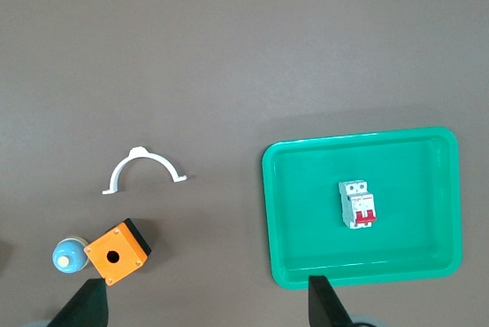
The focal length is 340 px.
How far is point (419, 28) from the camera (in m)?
0.582
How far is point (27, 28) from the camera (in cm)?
60.0
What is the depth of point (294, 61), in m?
0.594
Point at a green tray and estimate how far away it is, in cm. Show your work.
Location: (408, 167)
Endpoints: (267, 217), (459, 199)
Span in the image = sqrt((459 - 267)^2 + (217 - 199)^2) = 193 px
Actual span: about 33.4 cm
Depth = focal length * actual span / span in the image = 340 * 33.4 / 193 = 58.8 cm
